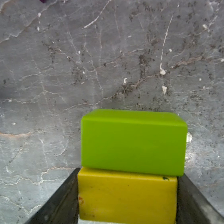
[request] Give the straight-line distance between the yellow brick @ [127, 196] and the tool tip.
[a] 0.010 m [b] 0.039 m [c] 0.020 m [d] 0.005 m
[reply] [c] 0.020 m
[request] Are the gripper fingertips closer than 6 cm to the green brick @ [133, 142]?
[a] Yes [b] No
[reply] [a] Yes
